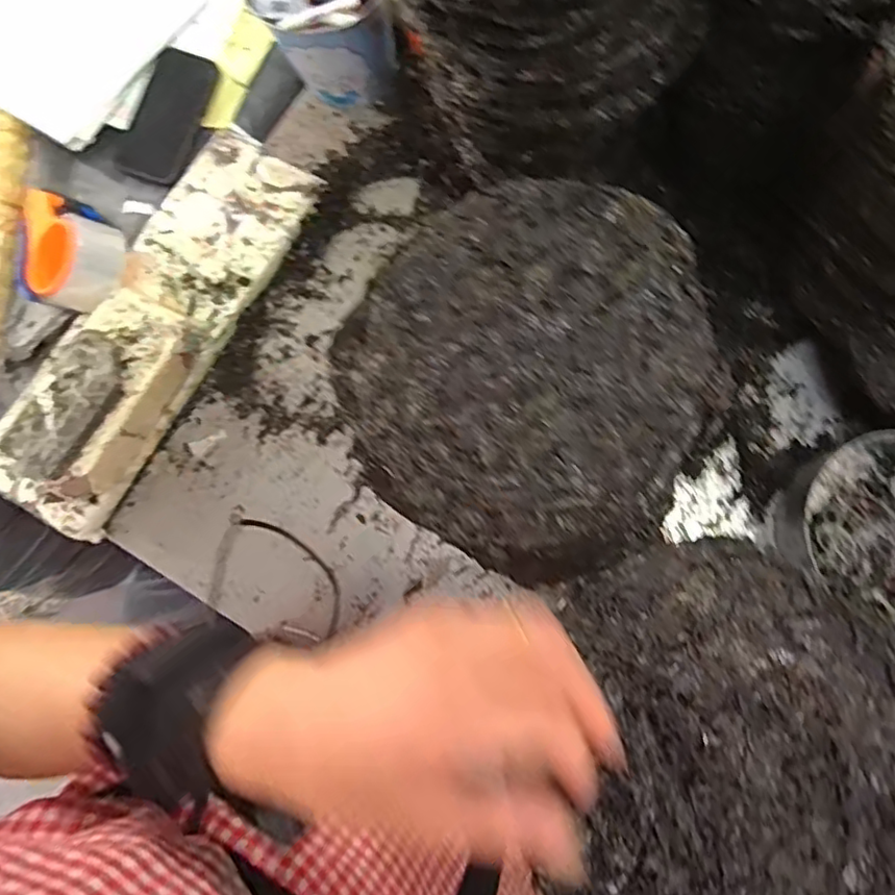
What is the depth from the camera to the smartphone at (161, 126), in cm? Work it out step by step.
Edges: (198, 57), (141, 180)
True span across the view ≈ 16.5 cm
Apparent span = √((198 - 141)² + (180 - 57)²) = 136 px
Focal length ≈ 610 px
Distance = focal length · true span / apparent span = 610 · 16.5 / 136 = 74.0 cm
